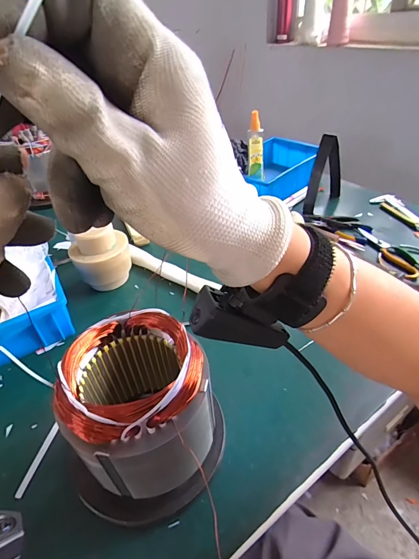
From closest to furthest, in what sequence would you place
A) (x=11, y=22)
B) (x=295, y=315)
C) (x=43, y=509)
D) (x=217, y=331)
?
1. (x=11, y=22)
2. (x=295, y=315)
3. (x=217, y=331)
4. (x=43, y=509)

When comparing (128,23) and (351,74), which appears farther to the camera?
(351,74)

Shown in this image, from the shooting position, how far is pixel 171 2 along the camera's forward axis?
1.899 metres

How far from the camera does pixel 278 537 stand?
441mm

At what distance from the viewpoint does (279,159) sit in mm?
1111

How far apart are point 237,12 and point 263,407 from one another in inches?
71.53

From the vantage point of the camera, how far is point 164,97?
12.0 centimetres

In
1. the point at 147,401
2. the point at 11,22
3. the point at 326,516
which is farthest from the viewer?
the point at 326,516

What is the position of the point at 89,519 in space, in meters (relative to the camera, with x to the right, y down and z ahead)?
(-0.134, 0.269, 0.378)

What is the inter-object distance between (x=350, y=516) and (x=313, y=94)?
1648 millimetres

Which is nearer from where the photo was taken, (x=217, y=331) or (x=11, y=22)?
(x=11, y=22)

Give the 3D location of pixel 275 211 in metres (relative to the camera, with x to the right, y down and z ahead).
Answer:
(0.033, -0.034, 0.169)

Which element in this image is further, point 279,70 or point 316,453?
point 279,70

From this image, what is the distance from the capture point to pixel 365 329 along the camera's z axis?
0.706 ft

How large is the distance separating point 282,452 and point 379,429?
0.757 metres

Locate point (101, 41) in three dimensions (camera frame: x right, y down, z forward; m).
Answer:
(-0.037, -0.081, 0.115)

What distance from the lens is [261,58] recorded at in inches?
62.12

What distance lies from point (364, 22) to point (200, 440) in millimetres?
1624

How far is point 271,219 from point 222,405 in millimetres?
364

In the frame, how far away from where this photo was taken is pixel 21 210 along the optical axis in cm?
14.9

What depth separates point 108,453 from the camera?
29.6 cm

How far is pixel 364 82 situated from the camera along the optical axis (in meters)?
1.295

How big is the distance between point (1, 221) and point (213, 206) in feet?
0.294
